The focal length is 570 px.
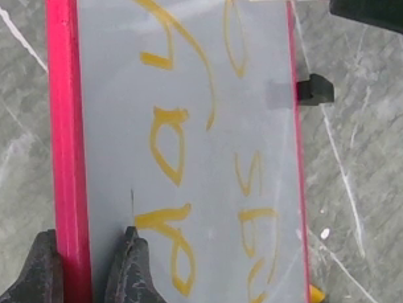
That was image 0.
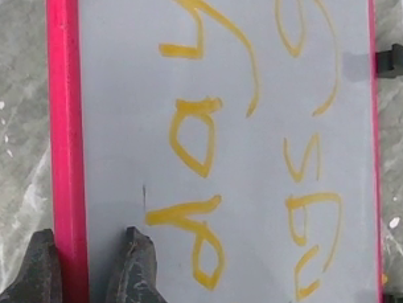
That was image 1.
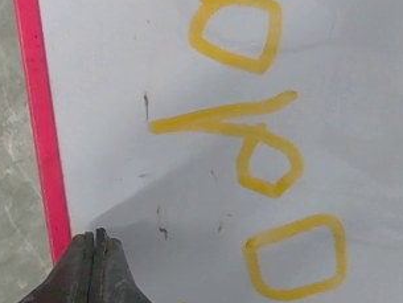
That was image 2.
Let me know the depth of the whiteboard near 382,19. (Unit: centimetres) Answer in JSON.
{"estimate_cm": 17.3}

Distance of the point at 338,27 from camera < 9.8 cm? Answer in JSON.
{"estimate": false}

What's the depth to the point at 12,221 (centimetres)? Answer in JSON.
{"estimate_cm": 30.6}

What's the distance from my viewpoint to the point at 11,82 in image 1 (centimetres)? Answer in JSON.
{"estimate_cm": 33.9}

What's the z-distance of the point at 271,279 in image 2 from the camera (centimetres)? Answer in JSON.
{"estimate_cm": 17.6}

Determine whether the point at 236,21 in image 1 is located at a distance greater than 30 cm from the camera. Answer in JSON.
{"estimate": false}

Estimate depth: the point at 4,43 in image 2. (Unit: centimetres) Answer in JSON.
{"estimate_cm": 28.8}

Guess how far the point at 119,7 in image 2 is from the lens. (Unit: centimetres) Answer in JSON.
{"estimate_cm": 15.1}

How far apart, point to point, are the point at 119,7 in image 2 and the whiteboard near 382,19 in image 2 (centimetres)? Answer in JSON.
{"estimate_cm": 7.6}

